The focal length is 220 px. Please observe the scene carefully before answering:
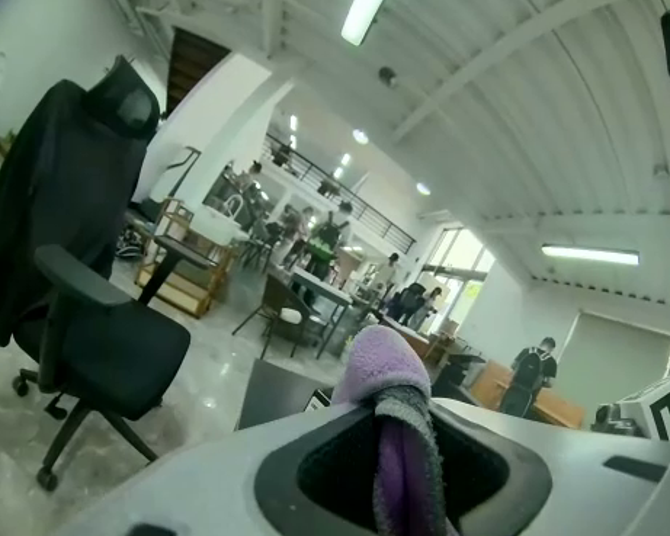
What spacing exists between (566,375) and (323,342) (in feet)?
13.13

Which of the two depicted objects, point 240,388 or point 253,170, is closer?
point 240,388

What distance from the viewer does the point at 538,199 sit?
1864 millimetres

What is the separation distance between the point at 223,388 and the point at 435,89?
9.764ft

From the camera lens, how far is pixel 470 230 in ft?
10.01

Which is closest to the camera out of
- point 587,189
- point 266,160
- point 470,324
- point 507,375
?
point 587,189

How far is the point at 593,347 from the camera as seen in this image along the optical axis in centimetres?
185.9

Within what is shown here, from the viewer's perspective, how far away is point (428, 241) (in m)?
5.45

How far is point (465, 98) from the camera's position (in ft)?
5.10

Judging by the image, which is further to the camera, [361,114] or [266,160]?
[266,160]

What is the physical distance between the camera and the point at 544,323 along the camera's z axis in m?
2.79

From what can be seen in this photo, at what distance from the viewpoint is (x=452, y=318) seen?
15.356ft

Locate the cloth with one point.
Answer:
(387,400)

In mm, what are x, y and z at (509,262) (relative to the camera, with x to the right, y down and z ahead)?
(3160, -181, 3245)

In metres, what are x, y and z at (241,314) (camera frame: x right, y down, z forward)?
(-1.053, 0.498, 2.450)

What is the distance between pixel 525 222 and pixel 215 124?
15.079 feet

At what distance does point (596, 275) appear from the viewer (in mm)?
1848

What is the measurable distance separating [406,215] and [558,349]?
4.46 m
